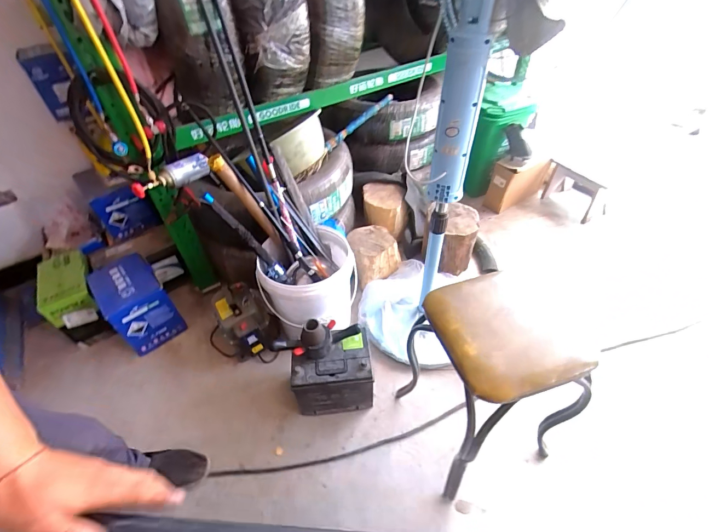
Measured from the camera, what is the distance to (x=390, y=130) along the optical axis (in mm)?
1545

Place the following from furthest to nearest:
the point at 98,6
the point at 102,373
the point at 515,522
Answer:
the point at 102,373, the point at 515,522, the point at 98,6

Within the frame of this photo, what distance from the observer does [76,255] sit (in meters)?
1.285

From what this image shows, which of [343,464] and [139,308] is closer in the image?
[343,464]

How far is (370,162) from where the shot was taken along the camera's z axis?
1607 mm

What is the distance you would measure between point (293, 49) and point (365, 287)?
842 mm

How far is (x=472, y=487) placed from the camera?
0.905m

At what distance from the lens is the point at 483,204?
1.707 m

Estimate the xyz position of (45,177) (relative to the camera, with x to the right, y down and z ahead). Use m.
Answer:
(-1.157, -0.332, 1.293)

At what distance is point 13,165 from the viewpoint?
125.3cm

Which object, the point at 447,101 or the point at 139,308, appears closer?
the point at 447,101

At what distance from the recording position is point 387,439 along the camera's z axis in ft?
3.285

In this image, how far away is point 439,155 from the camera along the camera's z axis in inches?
34.45

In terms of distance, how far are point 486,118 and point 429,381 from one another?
1.199 m

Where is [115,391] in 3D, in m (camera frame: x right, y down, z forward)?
(-0.792, 0.416, 1.146)

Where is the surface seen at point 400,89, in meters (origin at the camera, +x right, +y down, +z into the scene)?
(0.199, -0.766, 1.512)

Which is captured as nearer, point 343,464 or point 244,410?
point 343,464

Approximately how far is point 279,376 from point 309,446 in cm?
24.7

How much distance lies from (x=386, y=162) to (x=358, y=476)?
4.119 ft

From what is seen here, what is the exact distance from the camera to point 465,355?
66.7cm

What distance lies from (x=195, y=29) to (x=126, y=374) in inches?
43.55

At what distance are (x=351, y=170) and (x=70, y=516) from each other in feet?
4.180

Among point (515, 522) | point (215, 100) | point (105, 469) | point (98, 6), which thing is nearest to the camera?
point (105, 469)
